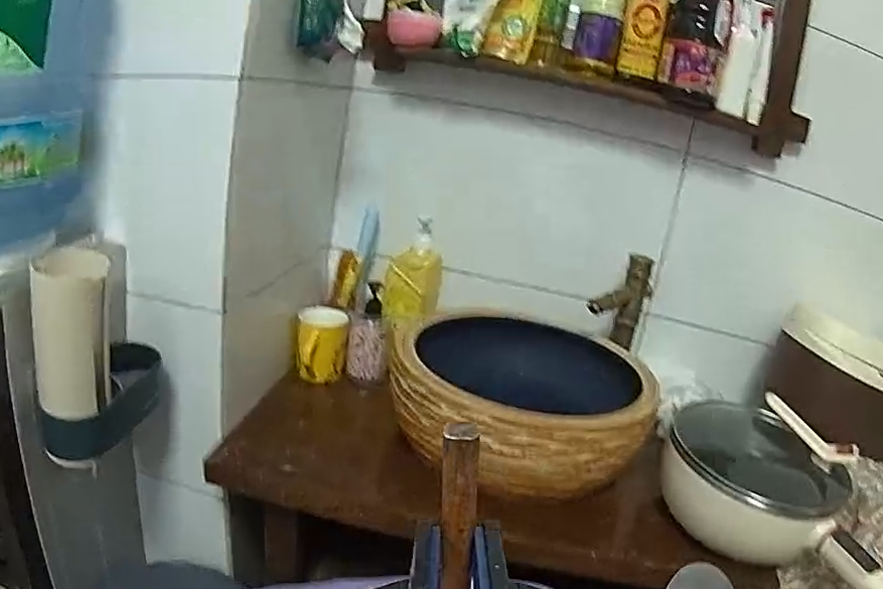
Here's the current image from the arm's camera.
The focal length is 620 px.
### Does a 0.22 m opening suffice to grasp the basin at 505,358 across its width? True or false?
False.

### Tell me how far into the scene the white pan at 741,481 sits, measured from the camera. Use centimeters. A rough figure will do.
70 cm from the camera.

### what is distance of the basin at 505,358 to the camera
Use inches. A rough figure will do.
Close to 40 in.

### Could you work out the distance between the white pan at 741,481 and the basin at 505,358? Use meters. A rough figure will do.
It's about 0.45 m.

